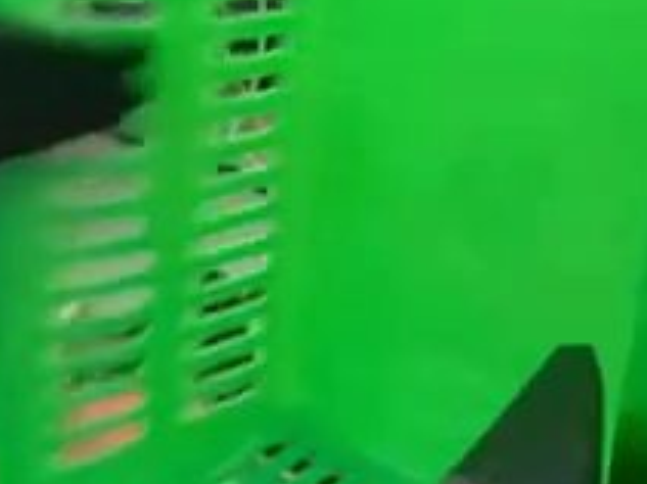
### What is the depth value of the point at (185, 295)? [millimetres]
The camera is 188 mm from the point at (185, 295).

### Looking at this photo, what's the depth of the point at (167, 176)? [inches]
About 7.0 in from the camera.

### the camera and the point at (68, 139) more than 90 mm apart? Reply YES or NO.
YES

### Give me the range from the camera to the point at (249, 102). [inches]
It's roughly 7.1 in from the lens.

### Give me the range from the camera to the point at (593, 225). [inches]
It's 6.3 in away.

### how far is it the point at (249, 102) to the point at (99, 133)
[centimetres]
They're about 2.7 cm apart.

